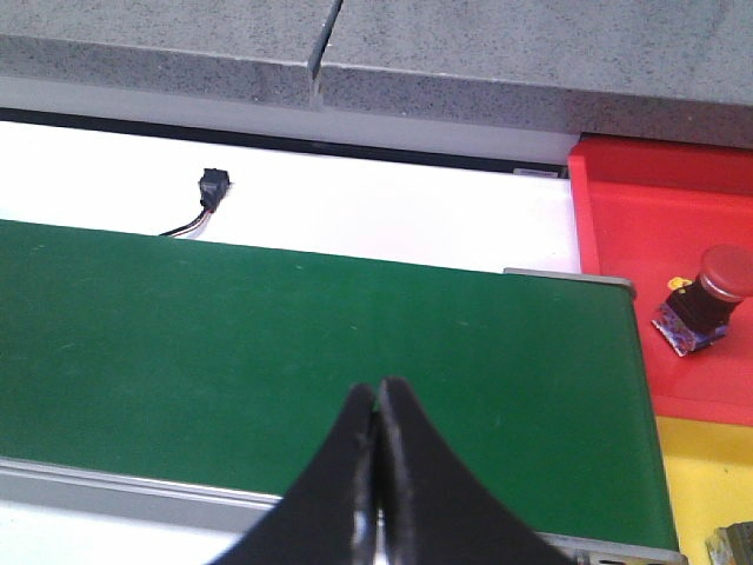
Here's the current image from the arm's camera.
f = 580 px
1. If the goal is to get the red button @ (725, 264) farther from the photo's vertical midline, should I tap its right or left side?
Left
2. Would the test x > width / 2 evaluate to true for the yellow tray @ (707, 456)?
Yes
